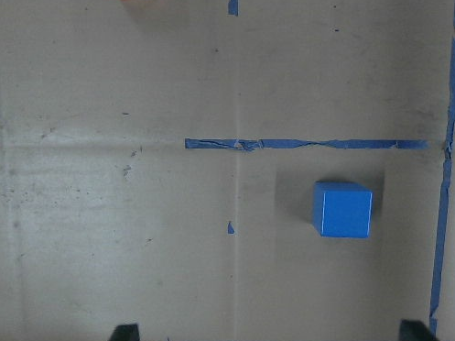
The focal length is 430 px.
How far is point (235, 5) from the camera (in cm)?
44.1
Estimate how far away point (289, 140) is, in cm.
46.4
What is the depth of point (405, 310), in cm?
49.7
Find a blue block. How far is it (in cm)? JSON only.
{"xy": [341, 205], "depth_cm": 42.2}
